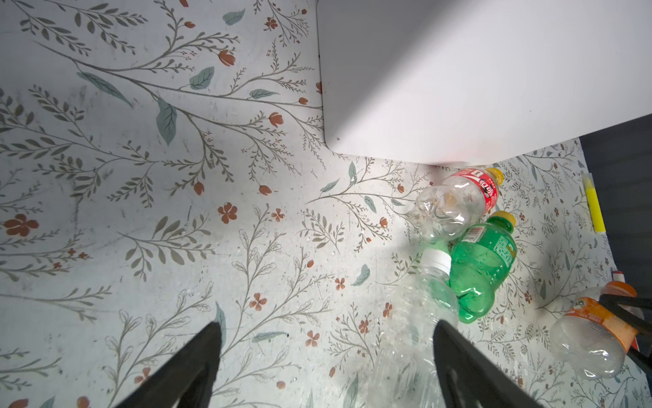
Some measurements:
Input: Is the gripper going to be short of the green bottle located at <483, 269> even after moving 10 cm in the direction it points?
Output: yep
Input: If I wanted my jaws lined up with the green bottle located at <483, 269>, how far would I slide sideways, in centimeters? Leave out the unit. Positive means left.
Output: -17.5
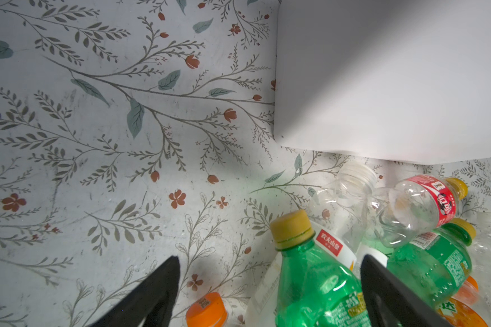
Input: Is the gripper going to be short of the green bottle located at <315, 281> even after moving 0.8 cm in the direction it points?
Output: yep
Input: If I wanted my jaws lined up with the green bottle located at <315, 281>, how far would I slide sideways, in centimeters? Leave out the unit. Positive means left.
Output: -3.2
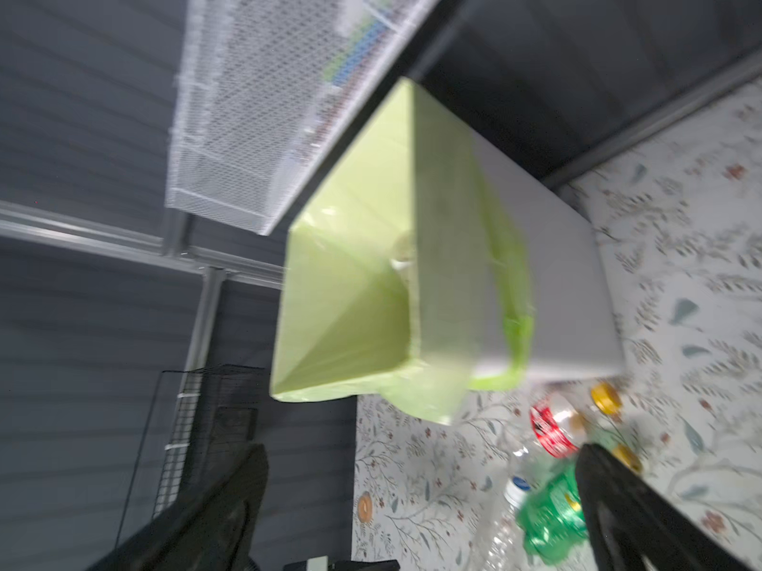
Input: Is the gripper going to be short of the bin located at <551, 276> even after moving 10 cm in the direction it points?
Output: yep
Input: If I wanted my jaws lined up with the bin, how far would I slide sideways, in centimeters? Leave out the unit. Count left as positive.
Output: -12.6
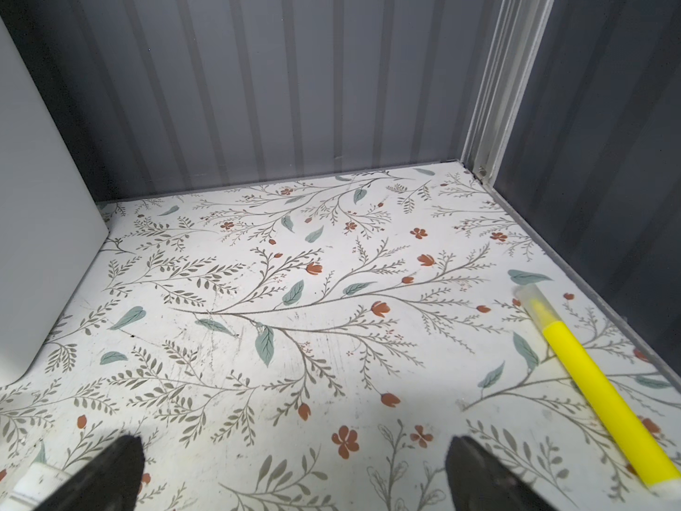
Input: Is the gripper going to be short of the yellow marker located at <591, 379> even after moving 3.9 cm in the direction it points?
Output: yep
Input: If I wanted my jaws lined up with the yellow marker located at <591, 379>, how far would I slide sideways, in centimeters? Leave out the unit. Use signs: + is left.
Output: -18.2
